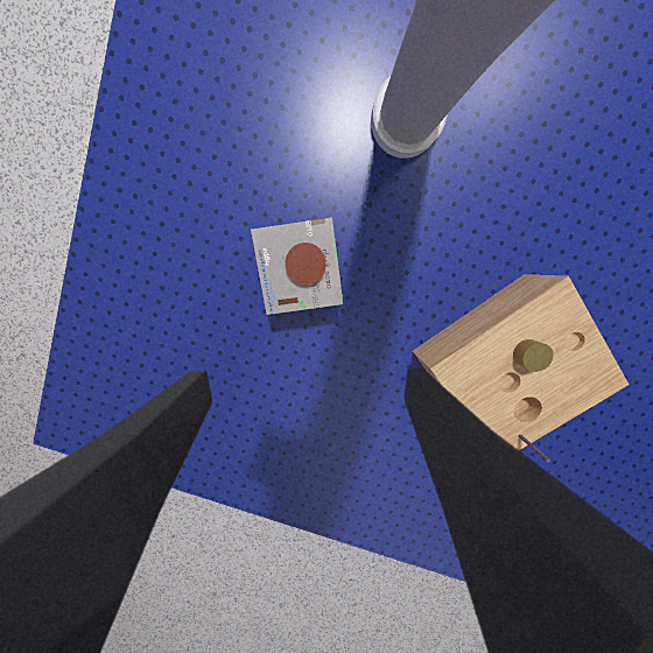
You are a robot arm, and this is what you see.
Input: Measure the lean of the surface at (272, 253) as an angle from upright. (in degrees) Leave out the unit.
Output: 90
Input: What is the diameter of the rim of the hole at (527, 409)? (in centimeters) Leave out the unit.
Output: 4
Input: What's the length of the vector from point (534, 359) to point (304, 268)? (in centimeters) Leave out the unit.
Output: 29
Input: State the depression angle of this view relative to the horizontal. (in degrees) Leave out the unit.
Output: 78
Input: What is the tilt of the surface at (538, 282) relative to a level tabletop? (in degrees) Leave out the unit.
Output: 90
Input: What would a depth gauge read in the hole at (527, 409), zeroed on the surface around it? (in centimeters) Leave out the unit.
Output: 2
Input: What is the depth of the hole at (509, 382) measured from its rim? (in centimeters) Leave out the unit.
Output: 1
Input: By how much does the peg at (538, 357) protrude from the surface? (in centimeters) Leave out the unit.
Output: 2
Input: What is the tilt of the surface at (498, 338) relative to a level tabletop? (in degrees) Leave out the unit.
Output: 0
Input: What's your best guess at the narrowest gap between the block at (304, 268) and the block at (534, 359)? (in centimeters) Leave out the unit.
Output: 13
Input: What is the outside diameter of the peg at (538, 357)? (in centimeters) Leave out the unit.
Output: 4
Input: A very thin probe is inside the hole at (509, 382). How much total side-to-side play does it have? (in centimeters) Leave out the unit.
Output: 3
